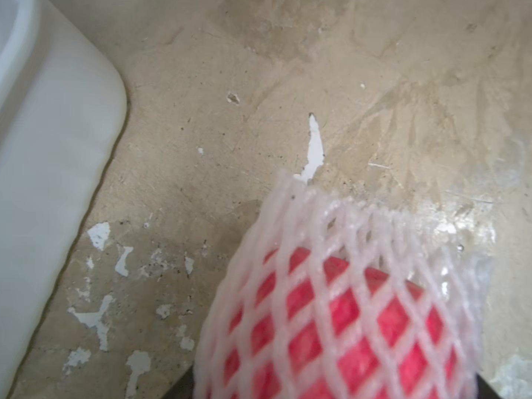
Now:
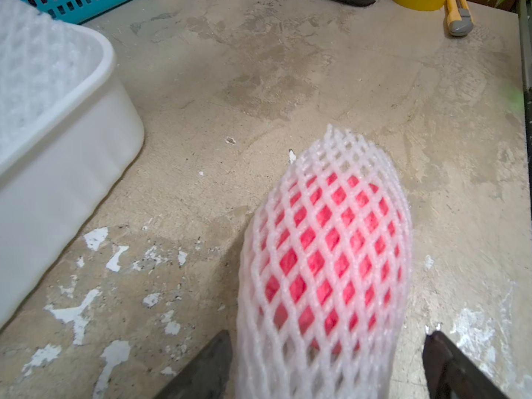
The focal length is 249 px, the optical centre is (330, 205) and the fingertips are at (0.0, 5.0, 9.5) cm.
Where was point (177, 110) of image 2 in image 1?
[163, 46]
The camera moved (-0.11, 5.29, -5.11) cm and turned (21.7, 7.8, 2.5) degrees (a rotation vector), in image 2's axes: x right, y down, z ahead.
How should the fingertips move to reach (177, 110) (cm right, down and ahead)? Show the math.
In image 1: (163, 46)
Lens distortion: small
Without the rotation = (163, 46) rotated by (-21.7, -7.8, -2.5) degrees = (135, 156)
Shift in y = 156 - 110 = 46 px
Pixels from centre = 156 - 205 = -49 px
Depth = (focal length · move down - pixels from centre · move ahead) / shift = (249 · 5.29 - (-49) · (-5.11)) / 46 = (1317.21 - 250.39) / 46 = 1066.82 / 46 = 23.2 cm
Right of the camera ≈ -14.2 cm
Down from the camera ≈ -8.3 cm
Offset = (right, down, depth) - fingertips = (-14.2, -8.3, 23.2) - (0.0, 5.0, 9.5) = (-14.2, -13.3, 13.7) cm
If I closed now, would that point be between the fingertips? no
